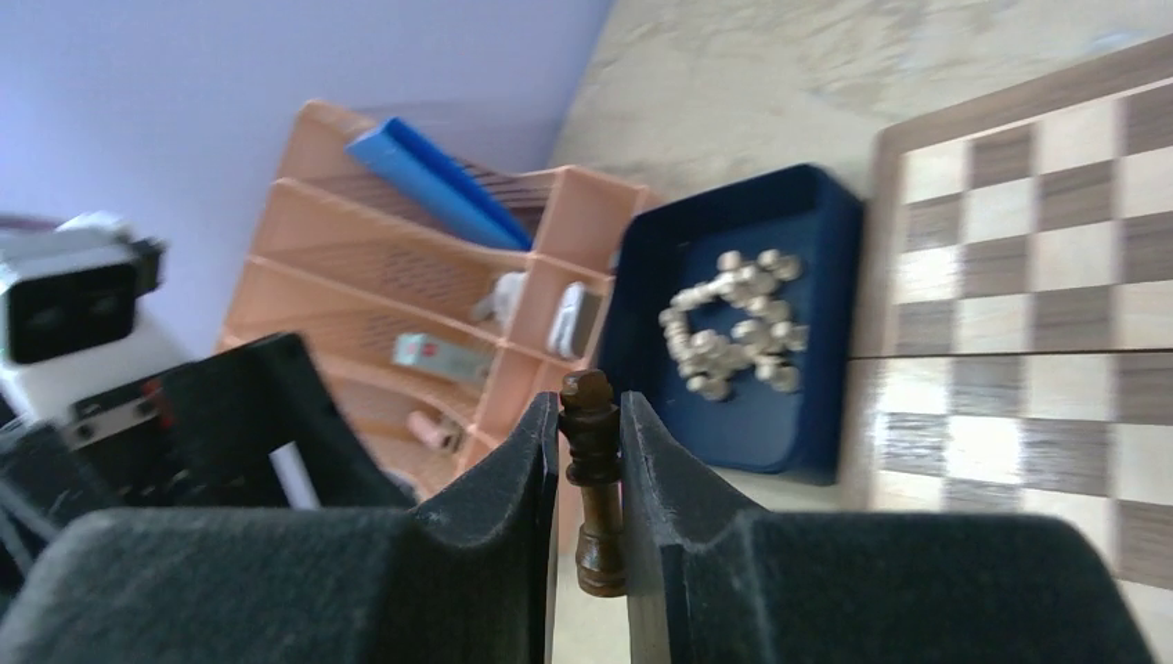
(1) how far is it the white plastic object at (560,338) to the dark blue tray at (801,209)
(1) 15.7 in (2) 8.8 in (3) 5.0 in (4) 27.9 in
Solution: (2) 8.8 in
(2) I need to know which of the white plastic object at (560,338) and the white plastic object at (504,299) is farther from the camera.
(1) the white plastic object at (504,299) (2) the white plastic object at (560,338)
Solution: (1) the white plastic object at (504,299)
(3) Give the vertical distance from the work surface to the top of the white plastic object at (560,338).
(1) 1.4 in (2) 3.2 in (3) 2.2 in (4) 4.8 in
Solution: (3) 2.2 in
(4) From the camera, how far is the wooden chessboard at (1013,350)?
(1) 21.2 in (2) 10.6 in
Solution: (2) 10.6 in
